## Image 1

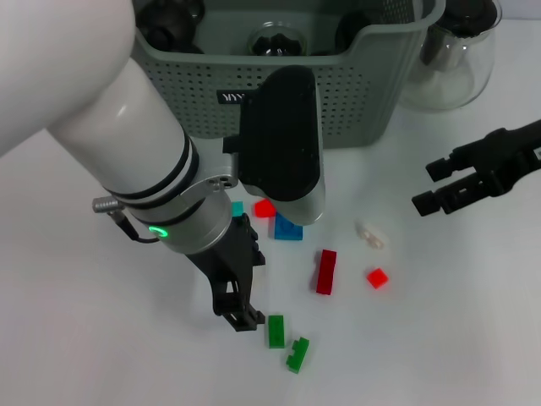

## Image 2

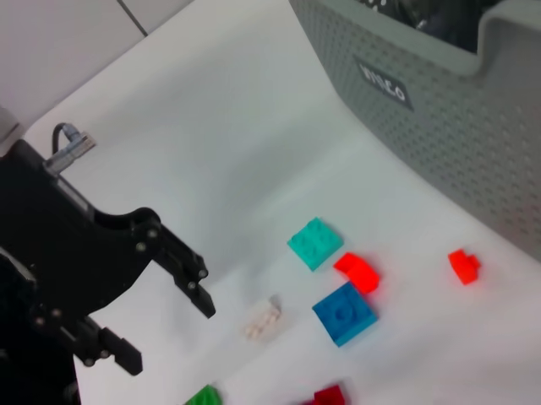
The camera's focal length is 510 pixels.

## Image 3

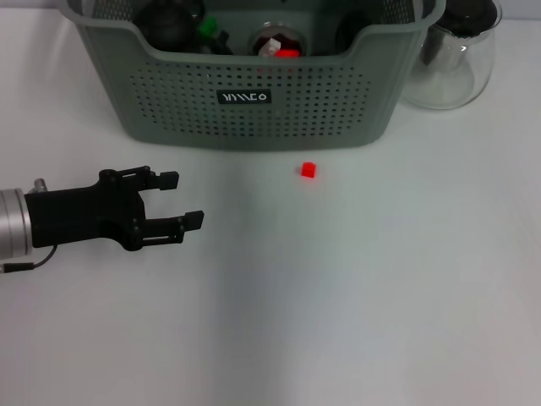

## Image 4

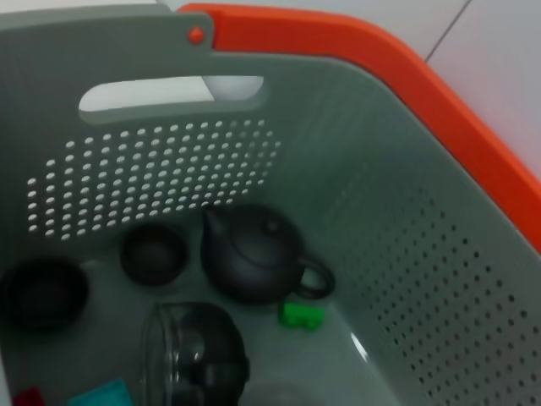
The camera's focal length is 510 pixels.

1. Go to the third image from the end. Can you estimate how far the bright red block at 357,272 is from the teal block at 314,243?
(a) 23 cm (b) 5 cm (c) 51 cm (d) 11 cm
(b) 5 cm
